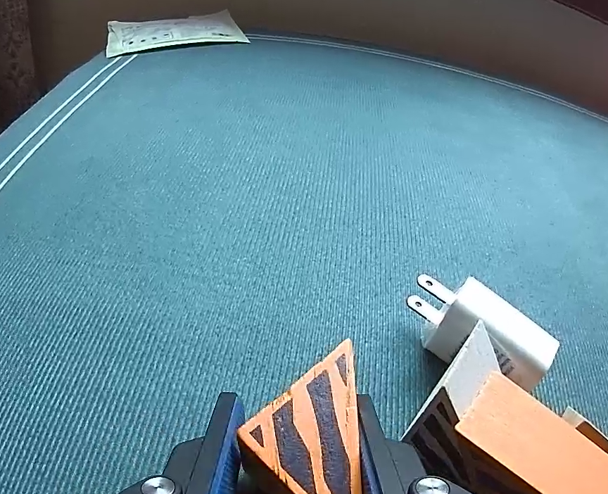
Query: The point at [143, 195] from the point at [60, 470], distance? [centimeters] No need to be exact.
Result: Somewhere around 14 centimeters.
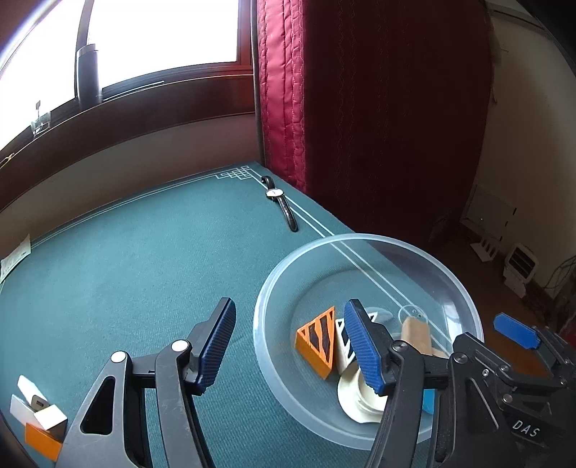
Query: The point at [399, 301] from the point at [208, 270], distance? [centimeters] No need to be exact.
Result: Somewhere around 22 centimeters.
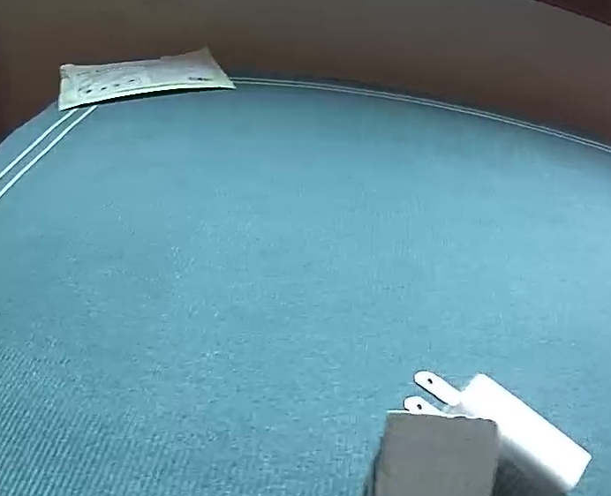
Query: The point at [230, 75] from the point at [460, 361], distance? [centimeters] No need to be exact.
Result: Somewhere around 38 centimeters.
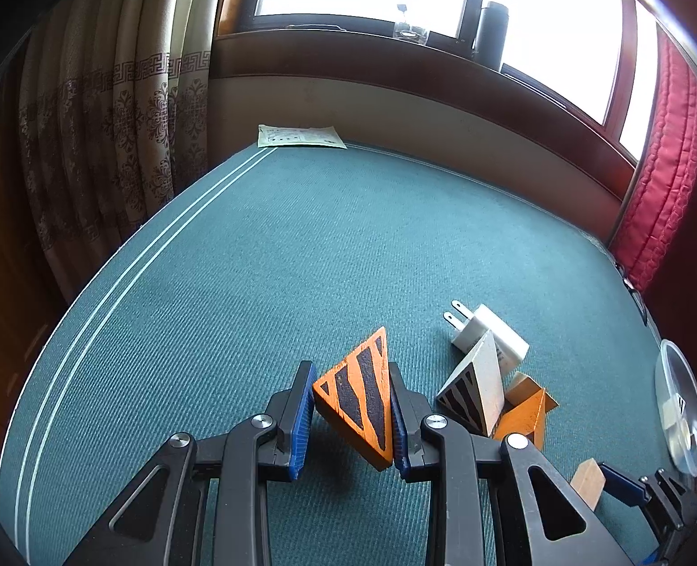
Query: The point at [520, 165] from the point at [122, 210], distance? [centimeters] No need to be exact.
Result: Somewhere around 93 centimeters.
